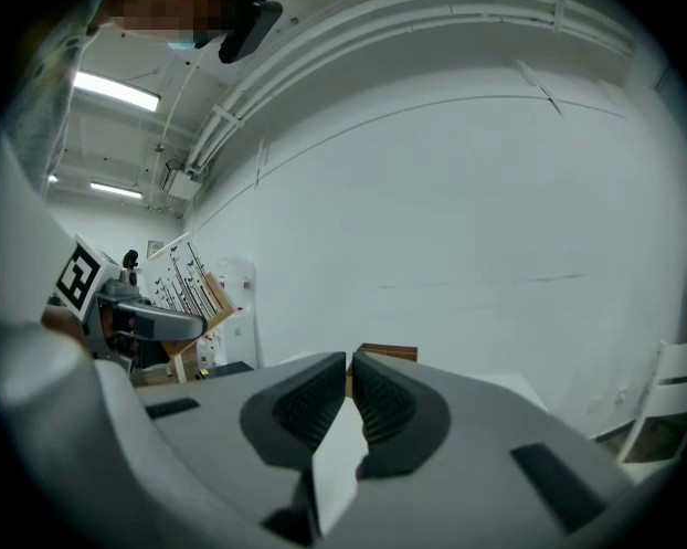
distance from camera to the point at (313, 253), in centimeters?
Roughly 102.1 centimeters.

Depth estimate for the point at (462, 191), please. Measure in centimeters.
Roughly 61.8 centimeters.

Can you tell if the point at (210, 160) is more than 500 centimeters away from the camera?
No.

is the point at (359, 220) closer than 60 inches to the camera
Yes.

